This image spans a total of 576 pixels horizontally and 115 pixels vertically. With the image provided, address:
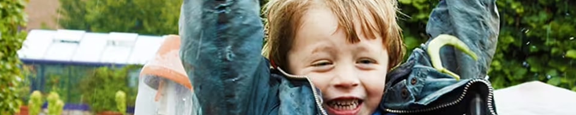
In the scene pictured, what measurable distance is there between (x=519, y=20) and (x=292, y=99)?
10.8 ft

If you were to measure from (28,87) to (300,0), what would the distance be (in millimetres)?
17371

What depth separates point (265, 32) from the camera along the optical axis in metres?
2.22

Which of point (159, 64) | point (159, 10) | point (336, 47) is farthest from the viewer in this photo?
point (159, 10)

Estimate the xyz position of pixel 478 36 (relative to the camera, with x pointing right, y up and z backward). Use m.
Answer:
(0.36, 0.04, -2.13)

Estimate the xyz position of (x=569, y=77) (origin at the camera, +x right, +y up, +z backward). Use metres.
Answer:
(1.24, -0.09, -4.92)

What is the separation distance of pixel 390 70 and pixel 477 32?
225 millimetres

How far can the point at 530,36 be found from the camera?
4.87m

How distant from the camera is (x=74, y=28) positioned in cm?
3282

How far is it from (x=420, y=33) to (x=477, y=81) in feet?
9.80

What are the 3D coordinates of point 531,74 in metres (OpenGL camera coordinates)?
(1.07, -0.07, -4.92)

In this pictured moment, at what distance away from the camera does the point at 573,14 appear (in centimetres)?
495

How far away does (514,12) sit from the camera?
4887 mm

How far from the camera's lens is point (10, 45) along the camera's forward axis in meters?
5.79

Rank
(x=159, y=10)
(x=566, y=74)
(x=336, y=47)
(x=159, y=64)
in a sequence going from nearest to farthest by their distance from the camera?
(x=336, y=47), (x=159, y=64), (x=566, y=74), (x=159, y=10)

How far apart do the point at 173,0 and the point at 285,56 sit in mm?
29183

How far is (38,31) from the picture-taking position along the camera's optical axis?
98.6 ft

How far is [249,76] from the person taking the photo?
1.76 m

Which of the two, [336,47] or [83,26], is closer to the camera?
[336,47]

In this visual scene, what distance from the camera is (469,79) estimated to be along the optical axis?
73.8 inches

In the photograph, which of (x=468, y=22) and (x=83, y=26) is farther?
(x=83, y=26)

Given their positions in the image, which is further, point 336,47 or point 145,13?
point 145,13

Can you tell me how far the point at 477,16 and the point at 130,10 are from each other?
30115 millimetres
